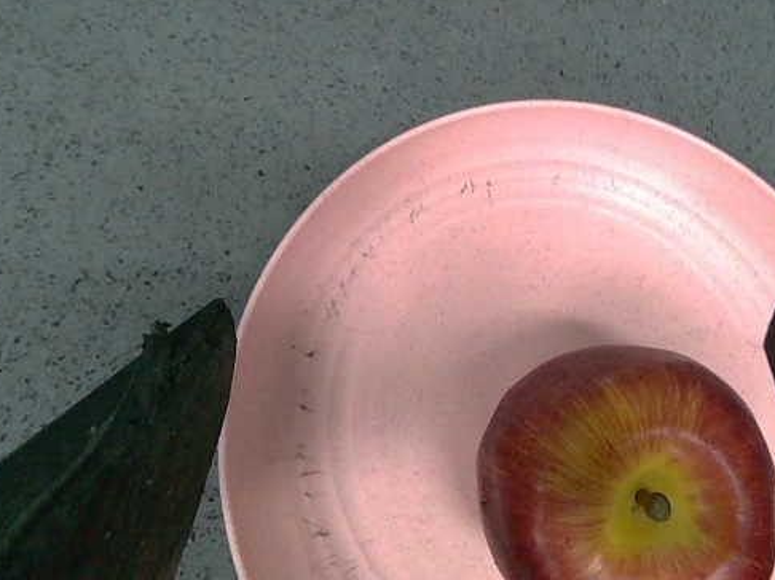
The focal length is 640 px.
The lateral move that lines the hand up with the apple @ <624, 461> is 3.6 cm to the right.
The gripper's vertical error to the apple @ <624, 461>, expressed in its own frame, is 6.3 cm down.
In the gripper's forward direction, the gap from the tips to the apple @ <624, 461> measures 2.3 cm.
